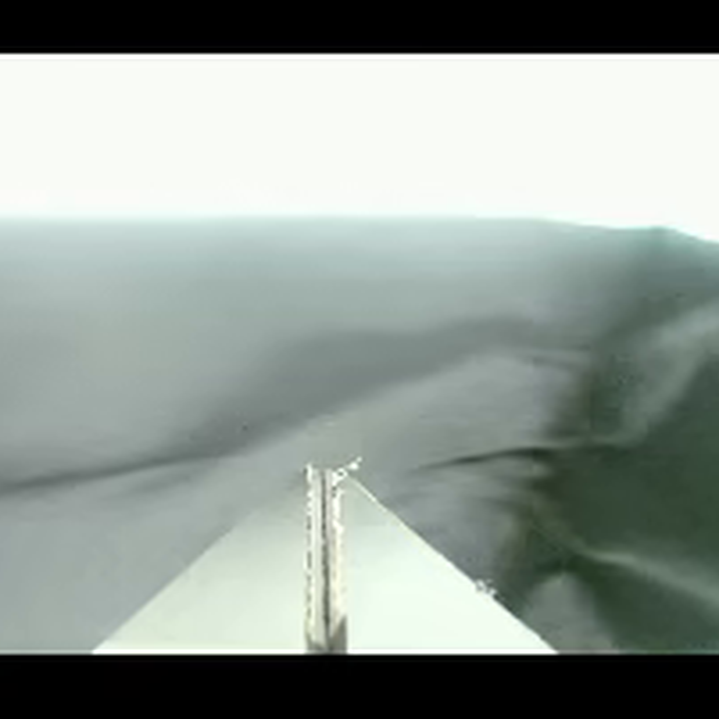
What depth would a depth sensor at the camera report for point [373, 184]? I need it in centimetres.
=> 26.4cm
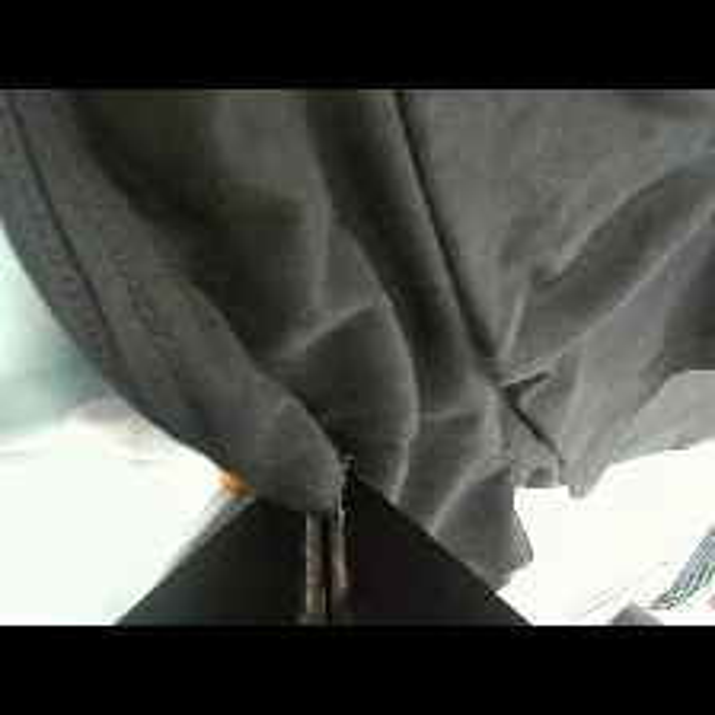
What depth would a depth sensor at the camera report for point [52, 595]? I need it in centimetres.
=> 16.9cm
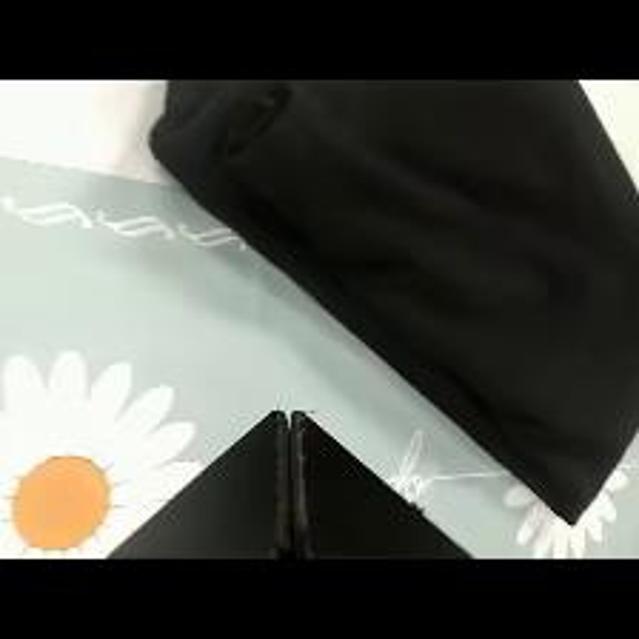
What depth would a depth sensor at the camera report for point [118, 397]? I need it in centimetres.
=> 28.1cm
